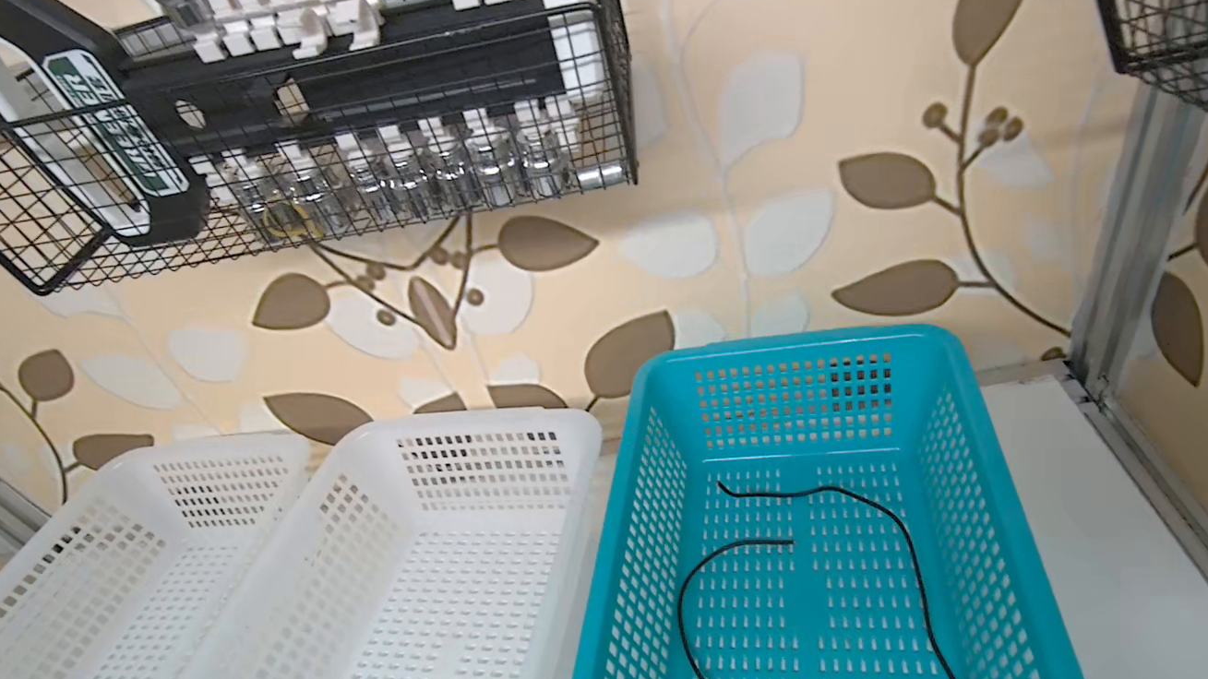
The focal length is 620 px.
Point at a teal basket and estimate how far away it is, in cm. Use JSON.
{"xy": [791, 350], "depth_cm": 52.4}
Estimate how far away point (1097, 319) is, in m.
0.56
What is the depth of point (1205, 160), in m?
0.45
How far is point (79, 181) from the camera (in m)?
0.35
